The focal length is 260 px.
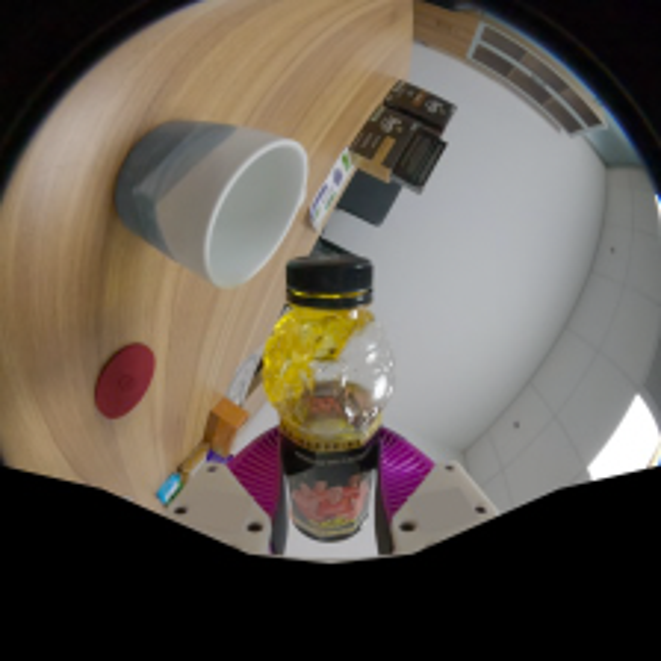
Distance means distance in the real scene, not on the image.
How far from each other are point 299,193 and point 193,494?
168 millimetres

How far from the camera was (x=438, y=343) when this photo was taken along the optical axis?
1803mm

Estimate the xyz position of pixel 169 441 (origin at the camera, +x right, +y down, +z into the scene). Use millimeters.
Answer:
(-290, 200, 359)

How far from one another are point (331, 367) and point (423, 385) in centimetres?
202.4

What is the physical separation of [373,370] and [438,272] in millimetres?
1749

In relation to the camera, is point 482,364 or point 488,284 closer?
point 488,284

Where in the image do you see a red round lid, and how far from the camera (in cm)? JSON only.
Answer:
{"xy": [122, 379], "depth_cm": 17.7}

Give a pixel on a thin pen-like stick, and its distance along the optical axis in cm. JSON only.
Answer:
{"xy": [193, 458], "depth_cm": 49.1}

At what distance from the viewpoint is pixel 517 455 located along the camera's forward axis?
141.8cm

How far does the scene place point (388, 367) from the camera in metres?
0.101

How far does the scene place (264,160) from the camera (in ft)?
0.417

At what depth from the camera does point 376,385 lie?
0.095 m

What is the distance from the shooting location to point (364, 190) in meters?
1.298

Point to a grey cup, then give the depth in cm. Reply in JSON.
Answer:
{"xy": [210, 196], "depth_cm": 8.3}

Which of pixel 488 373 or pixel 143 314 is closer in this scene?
pixel 143 314

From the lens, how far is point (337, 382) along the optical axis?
9.1cm

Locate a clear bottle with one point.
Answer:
[329,355]

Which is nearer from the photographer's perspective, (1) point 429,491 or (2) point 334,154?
(1) point 429,491

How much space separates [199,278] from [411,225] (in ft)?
5.303

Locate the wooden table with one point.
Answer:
[104, 296]

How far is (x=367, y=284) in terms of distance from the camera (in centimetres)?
9.7

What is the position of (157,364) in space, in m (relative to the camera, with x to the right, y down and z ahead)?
(-0.198, 0.040, 0.242)
